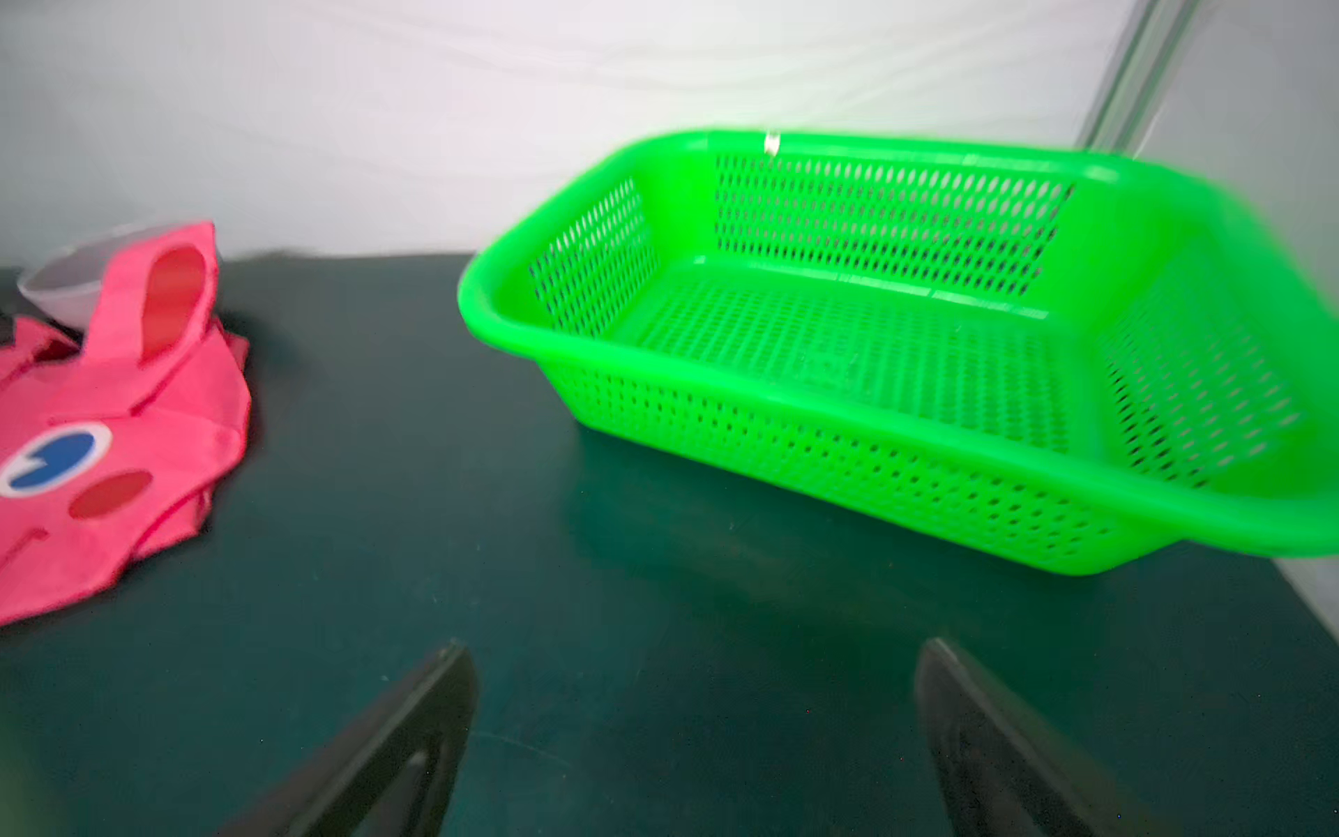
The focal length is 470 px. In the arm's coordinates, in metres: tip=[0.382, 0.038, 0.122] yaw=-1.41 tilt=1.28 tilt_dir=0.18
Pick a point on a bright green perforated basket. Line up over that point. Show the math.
Bright green perforated basket: at (1011, 347)
Going straight down, the gripper lands at: (705, 806)
Offset right in the picture ~ 0.220 m
Offset up in the picture ~ 0.234 m
Picture right, in the arm's axes = (cos(yaw), sin(yaw)) = (cos(-1.41), sin(-1.41)) = (0.160, -0.987)
Picture up, in the arm's axes = (-sin(yaw), cos(yaw)) = (0.987, 0.160)
Move = offset right * picture right + offset up * picture up = 0.220 * (0.160, -0.987) + 0.234 * (0.987, 0.160) = (0.266, -0.180) m
New position = tip + move = (0.382, 0.038) + (0.266, -0.180) = (0.648, -0.142) m
Distance to move = sqrt(0.266**2 + (-0.180)**2) = 0.321 m
Lined up before the move (within 0.02 m)? 0.321 >= 0.02, so no
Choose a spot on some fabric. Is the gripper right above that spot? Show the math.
Fabric: at (123, 420)
Going straight down, the gripper lands at: (705, 806)
Offset right in the picture ~ -0.388 m
Offset up in the picture ~ 0.191 m
Picture right, in the arm's axes = (cos(yaw), sin(yaw)) = (cos(-1.41), sin(-1.41)) = (0.160, -0.987)
Picture up, in the arm's axes = (-sin(yaw), cos(yaw)) = (0.987, 0.160)
Move = offset right * picture right + offset up * picture up = -0.388 * (0.160, -0.987) + 0.191 * (0.987, 0.160) = (0.126, 0.414) m
New position = tip + move = (0.382, 0.038) + (0.126, 0.414) = (0.508, 0.452) m
Distance to move = sqrt(0.126**2 + 0.414**2) = 0.433 m
Lined up (within 0.02 m)? 0.433 >= 0.02, so no
